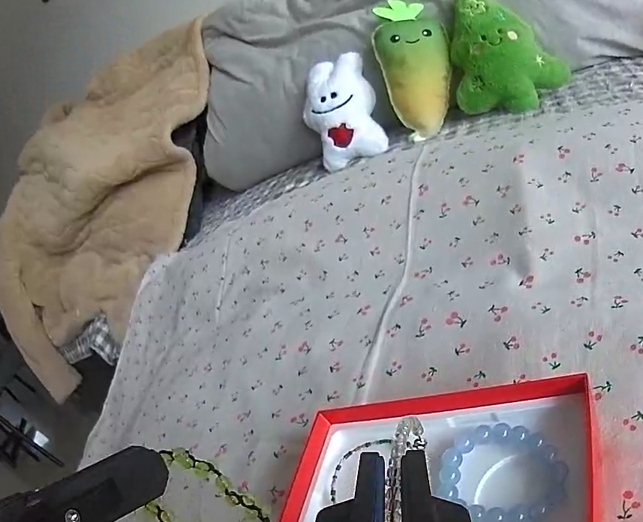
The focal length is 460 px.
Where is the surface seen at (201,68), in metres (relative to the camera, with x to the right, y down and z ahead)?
(-0.295, -0.465, 1.012)

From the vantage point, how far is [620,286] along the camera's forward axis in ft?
0.959

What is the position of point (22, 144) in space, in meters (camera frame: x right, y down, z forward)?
(-1.271, -0.548, 1.612)

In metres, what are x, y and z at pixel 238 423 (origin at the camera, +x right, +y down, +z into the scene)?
(-0.083, 0.153, 0.420)

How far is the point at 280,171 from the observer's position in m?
0.943

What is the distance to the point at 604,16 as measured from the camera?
0.549 m

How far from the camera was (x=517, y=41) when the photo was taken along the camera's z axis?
54.8 cm

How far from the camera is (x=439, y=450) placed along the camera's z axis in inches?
9.60

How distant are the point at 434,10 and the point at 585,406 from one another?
0.660 metres

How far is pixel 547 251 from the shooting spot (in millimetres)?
355

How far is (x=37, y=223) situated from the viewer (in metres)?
1.140

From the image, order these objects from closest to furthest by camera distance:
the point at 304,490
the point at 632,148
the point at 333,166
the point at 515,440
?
1. the point at 515,440
2. the point at 304,490
3. the point at 632,148
4. the point at 333,166

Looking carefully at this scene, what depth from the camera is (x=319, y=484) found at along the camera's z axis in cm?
27.0

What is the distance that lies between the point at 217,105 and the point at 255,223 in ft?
1.348

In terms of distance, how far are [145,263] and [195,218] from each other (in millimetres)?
154

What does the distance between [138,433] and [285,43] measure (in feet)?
2.449

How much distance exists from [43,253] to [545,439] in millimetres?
1359

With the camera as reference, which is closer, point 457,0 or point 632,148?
point 632,148

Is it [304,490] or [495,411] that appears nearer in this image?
[495,411]

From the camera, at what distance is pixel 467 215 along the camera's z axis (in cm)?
44.2

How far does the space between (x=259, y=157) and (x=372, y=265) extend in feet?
1.695

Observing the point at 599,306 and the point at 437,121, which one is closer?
the point at 599,306

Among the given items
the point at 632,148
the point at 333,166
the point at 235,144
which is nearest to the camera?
the point at 632,148
